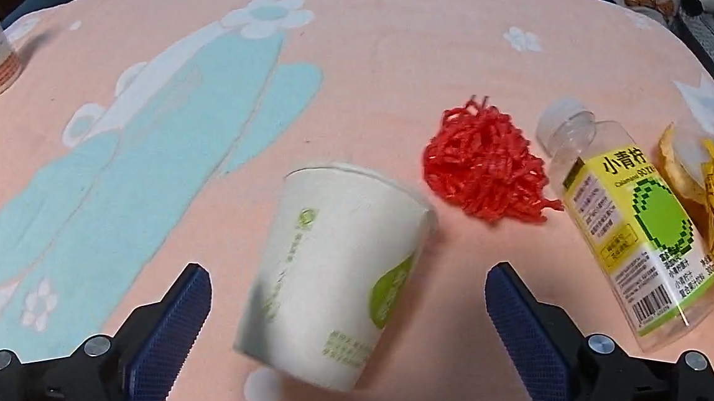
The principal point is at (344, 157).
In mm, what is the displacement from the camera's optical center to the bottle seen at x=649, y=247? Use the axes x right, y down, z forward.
[149, 41, 141]
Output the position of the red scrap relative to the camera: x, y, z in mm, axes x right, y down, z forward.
[65, 1, 178]
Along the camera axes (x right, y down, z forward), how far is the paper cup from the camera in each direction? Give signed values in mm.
[1, 26, 141]
